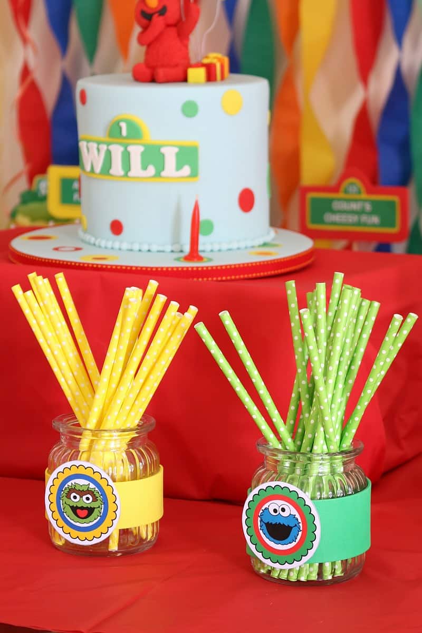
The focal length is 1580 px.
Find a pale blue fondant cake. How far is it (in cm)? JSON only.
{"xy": [173, 162], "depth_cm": 129.5}
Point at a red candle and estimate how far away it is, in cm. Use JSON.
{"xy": [194, 237], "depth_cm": 129.2}
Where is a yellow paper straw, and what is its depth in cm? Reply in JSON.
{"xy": [107, 370], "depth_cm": 115.3}
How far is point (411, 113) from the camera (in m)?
1.498
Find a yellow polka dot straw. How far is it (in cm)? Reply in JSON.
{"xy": [134, 360], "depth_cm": 115.7}
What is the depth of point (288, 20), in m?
1.547
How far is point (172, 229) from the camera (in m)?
1.316
